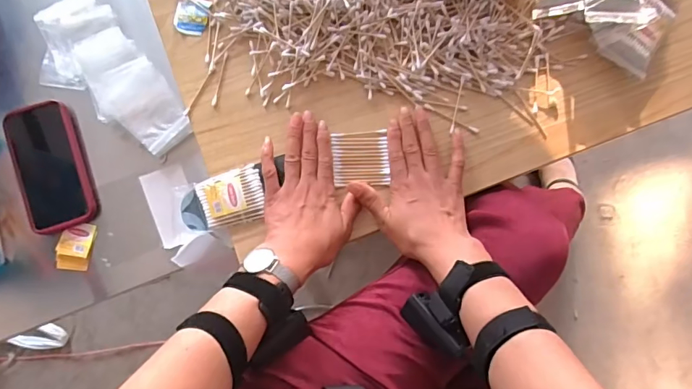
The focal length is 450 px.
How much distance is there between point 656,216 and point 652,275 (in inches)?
6.05

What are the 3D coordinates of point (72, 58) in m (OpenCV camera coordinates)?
(-0.377, -0.188, 0.616)

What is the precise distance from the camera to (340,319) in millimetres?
478

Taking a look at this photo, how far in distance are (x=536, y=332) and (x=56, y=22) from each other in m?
0.710

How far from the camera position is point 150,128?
1.966ft

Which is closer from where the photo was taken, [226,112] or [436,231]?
[436,231]

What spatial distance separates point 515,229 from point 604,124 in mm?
206

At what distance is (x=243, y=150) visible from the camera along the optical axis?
545mm

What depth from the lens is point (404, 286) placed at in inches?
18.82

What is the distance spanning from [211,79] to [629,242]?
1.073 meters

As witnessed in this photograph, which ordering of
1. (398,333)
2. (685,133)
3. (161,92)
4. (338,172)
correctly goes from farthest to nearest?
(685,133) > (161,92) > (338,172) > (398,333)

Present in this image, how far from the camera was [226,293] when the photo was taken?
1.361 feet

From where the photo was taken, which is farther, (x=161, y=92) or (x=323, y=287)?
(x=323, y=287)

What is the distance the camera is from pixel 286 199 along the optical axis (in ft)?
1.648

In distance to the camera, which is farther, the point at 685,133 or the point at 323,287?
the point at 685,133

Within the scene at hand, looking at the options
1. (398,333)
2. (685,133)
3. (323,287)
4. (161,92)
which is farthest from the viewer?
(685,133)

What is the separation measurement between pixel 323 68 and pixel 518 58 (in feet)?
0.810

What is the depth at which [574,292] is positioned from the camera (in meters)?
1.092

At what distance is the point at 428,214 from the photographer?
487 mm

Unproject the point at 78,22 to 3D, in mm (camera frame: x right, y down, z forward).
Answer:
(-377, -242, 629)

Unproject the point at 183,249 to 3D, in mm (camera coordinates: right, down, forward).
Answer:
(-215, 72, 590)

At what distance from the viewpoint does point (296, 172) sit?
52.1cm

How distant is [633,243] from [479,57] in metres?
0.838
